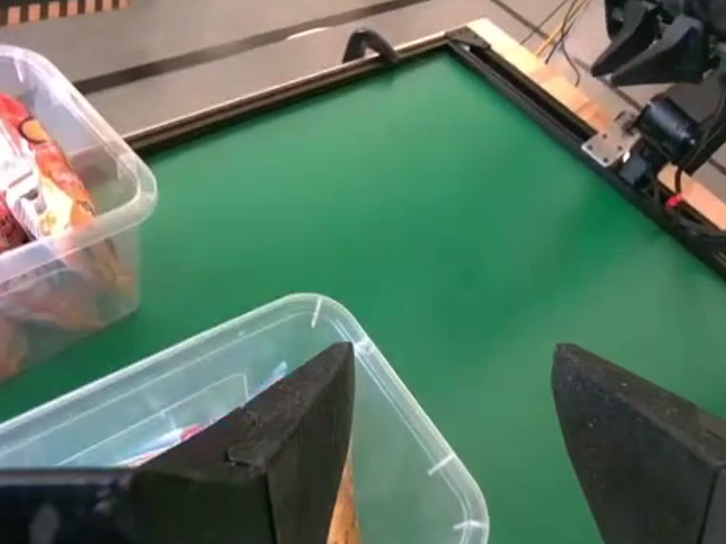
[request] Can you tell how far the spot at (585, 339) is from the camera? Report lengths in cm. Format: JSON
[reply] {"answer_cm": 56.0}
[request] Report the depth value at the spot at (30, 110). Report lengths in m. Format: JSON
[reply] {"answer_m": 0.393}
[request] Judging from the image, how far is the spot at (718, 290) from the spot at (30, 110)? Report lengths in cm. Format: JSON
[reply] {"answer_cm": 79.8}
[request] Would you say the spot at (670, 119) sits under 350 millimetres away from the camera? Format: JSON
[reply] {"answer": false}
